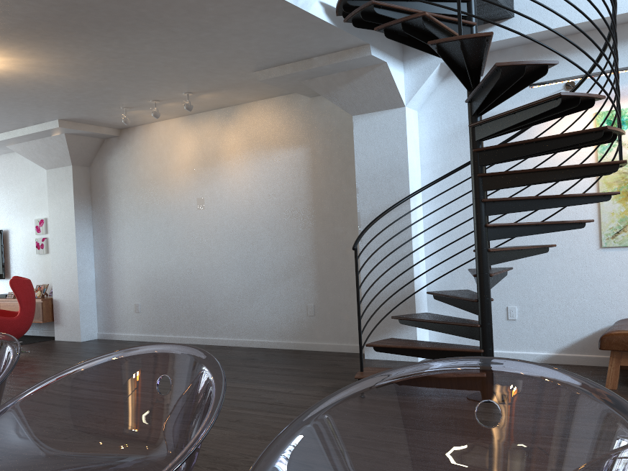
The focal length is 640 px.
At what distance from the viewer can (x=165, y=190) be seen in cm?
857

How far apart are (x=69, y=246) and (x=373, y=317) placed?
4973mm

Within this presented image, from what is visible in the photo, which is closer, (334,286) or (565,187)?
(565,187)

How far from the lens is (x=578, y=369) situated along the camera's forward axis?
5.62 meters

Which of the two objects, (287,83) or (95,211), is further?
(95,211)

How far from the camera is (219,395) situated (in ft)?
3.43

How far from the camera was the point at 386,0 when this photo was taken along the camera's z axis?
466 cm

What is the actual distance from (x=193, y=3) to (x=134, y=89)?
2516mm

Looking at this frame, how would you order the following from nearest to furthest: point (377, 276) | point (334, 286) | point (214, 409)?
1. point (214, 409)
2. point (377, 276)
3. point (334, 286)

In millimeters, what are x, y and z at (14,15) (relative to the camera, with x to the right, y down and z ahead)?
(-2186, -1603, 4660)

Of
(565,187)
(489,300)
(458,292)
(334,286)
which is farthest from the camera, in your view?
(334,286)

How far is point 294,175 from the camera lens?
7.46 m

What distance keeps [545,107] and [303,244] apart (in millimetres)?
3833

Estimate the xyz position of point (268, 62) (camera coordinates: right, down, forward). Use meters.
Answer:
(-0.44, -1.66, 6.18)

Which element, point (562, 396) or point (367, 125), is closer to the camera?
point (562, 396)

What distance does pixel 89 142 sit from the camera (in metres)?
9.05

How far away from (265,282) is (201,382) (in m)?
6.56

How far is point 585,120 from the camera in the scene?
5.77 metres

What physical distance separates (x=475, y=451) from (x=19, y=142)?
9.42 m

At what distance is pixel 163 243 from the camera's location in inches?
339

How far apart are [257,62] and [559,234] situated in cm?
326

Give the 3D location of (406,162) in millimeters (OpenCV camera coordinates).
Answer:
(916, -722, 6374)

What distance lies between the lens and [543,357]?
19.6 feet
